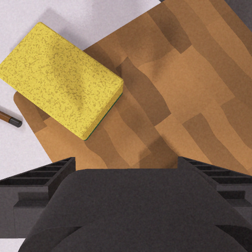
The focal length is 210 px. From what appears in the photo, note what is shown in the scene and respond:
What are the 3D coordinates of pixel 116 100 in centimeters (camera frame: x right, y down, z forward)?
(-1.1, -3.0, 24.6)

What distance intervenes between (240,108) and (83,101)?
0.606ft

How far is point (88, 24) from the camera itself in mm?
268

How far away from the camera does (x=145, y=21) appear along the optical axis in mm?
272

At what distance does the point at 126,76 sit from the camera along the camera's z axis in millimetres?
258

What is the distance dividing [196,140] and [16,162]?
20.6 centimetres

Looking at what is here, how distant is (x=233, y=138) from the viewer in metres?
0.251

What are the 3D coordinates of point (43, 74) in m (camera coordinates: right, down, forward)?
(-0.084, -0.053, 0.213)

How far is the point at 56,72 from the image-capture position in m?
0.214

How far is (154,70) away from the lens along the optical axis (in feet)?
0.856

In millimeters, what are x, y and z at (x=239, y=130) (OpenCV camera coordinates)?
(132, 5, 252)

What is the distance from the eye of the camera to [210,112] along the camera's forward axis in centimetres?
25.5

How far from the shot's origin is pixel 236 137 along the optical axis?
251 mm

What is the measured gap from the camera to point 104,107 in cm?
21.5

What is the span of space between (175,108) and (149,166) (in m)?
0.075
